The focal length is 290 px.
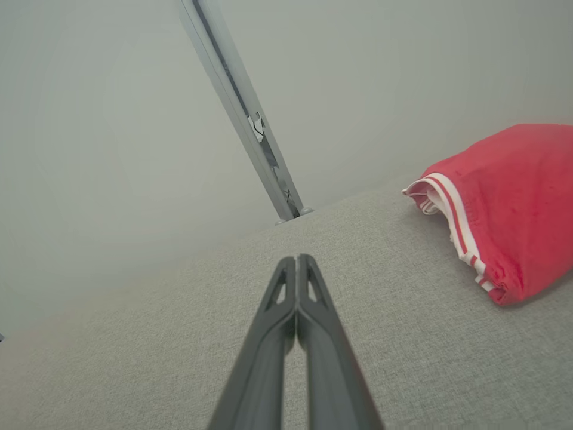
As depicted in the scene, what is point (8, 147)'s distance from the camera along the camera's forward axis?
0.66m

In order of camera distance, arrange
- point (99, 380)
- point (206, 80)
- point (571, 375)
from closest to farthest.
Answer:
point (571, 375) < point (99, 380) < point (206, 80)

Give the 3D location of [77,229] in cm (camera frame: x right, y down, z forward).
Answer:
(-53.8, 3.8, 76.3)

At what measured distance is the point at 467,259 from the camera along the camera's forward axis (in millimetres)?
228

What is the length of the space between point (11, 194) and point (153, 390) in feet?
2.41

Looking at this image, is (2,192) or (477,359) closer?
(477,359)

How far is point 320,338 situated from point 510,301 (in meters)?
0.20

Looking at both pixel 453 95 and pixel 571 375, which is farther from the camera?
pixel 453 95

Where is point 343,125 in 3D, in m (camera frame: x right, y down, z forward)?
(0.135, -0.210, 0.685)

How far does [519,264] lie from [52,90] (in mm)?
840

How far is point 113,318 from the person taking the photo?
426 millimetres

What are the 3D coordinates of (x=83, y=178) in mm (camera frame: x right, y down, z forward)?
(-484, -88, 706)

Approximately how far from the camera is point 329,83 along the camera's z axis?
0.64 meters

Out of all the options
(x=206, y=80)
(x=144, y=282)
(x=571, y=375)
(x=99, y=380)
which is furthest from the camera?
(x=206, y=80)

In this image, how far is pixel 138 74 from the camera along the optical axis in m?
0.62

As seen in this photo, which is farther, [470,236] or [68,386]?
[68,386]

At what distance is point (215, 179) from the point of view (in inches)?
28.62

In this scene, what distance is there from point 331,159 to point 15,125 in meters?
0.72

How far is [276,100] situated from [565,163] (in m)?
0.54

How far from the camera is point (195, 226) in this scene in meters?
0.78

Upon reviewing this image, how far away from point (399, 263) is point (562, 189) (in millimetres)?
143

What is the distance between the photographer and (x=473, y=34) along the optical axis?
0.59m

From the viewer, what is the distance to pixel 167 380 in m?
0.27
